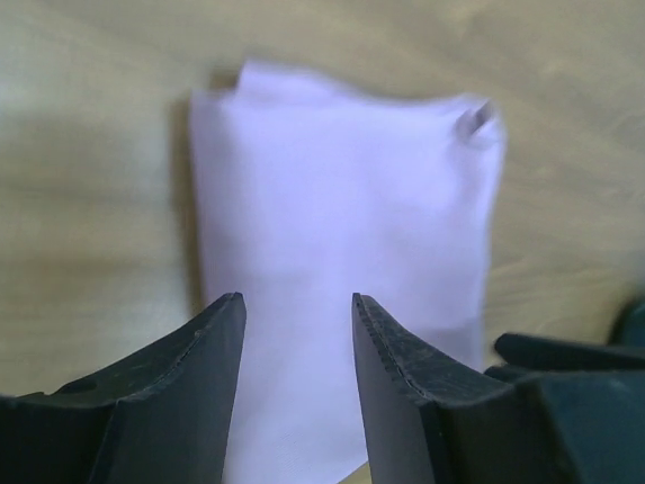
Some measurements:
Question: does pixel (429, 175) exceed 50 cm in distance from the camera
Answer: no

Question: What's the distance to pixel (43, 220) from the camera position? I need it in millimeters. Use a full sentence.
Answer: The distance from the camera to pixel (43, 220) is 157 mm.

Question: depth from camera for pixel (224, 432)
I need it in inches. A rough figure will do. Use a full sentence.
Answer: The distance from the camera to pixel (224, 432) is 4 in.

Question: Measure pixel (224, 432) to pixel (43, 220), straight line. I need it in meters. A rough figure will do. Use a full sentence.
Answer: The direct distance between pixel (224, 432) and pixel (43, 220) works out to 0.11 m.

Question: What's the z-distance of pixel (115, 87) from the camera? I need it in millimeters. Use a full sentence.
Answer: In camera coordinates, pixel (115, 87) has a depth of 164 mm.

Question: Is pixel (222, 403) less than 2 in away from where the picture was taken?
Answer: no

